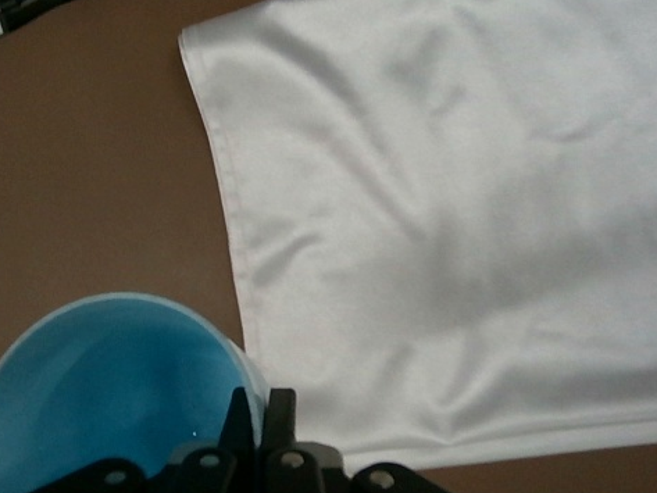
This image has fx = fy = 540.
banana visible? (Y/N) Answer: N
Say the depth of the white cloth at (472,199). Tell me briefly. Don't guess: give 'absent' if it isn't shown. Answer: 380 mm from the camera.
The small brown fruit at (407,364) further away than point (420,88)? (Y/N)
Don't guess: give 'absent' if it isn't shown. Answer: absent
depth of point (472,82)
Tell me briefly. Answer: Maybe 377 mm.
